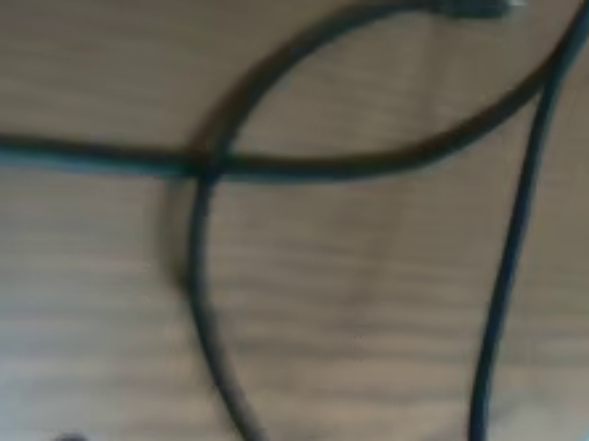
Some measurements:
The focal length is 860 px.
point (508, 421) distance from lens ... 0.290 metres
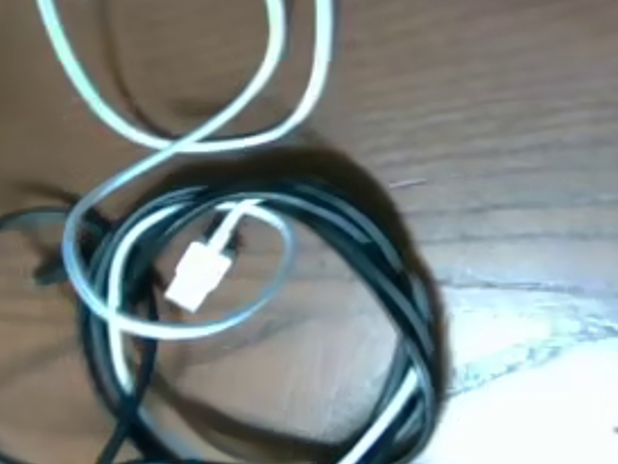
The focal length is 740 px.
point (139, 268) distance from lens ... 0.248 metres
